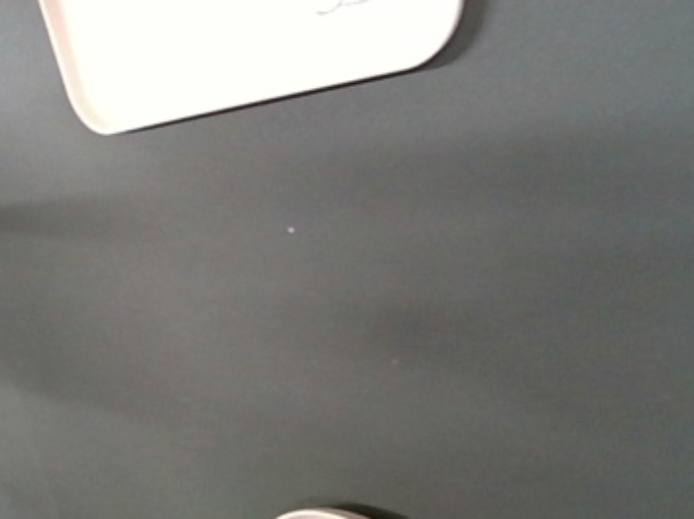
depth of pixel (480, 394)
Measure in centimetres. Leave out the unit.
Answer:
42.9
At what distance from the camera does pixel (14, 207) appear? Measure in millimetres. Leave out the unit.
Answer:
639
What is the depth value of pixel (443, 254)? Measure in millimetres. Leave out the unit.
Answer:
412
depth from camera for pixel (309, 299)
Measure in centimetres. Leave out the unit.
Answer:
47.8
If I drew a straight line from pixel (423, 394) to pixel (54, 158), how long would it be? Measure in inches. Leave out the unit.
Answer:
13.6
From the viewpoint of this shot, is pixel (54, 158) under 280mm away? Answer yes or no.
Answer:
No
